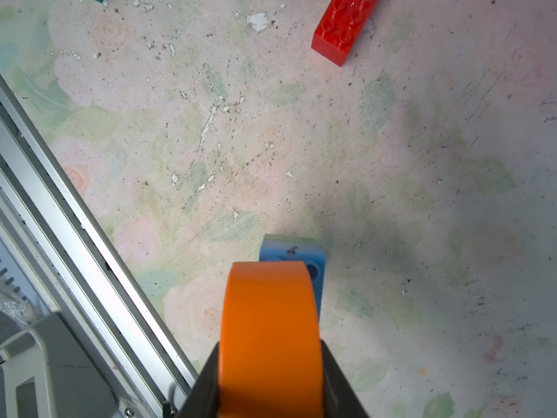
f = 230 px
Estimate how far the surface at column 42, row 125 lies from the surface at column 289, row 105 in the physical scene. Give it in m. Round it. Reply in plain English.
Straight-line distance, the surface at column 289, row 105 to the surface at column 42, row 125: 0.24 m.
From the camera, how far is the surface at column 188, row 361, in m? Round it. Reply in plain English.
Along the camera's viewing axis, the surface at column 188, row 361 is 0.24 m out.
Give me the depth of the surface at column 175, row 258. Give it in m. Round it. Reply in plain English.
The z-distance from the camera to the surface at column 175, row 258 is 0.23 m.
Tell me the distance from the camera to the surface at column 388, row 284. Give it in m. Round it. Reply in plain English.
The scene depth at the surface at column 388, row 284 is 0.23 m.
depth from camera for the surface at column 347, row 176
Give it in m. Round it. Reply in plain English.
Measured from the camera, the surface at column 347, row 176 is 0.23 m away.
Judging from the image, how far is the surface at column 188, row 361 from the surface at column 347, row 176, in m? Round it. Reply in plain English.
The segment joining the surface at column 188, row 361 and the surface at column 347, row 176 has a length of 0.24 m.
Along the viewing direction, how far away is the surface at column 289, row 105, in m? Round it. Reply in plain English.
The surface at column 289, row 105 sits 0.22 m from the camera.
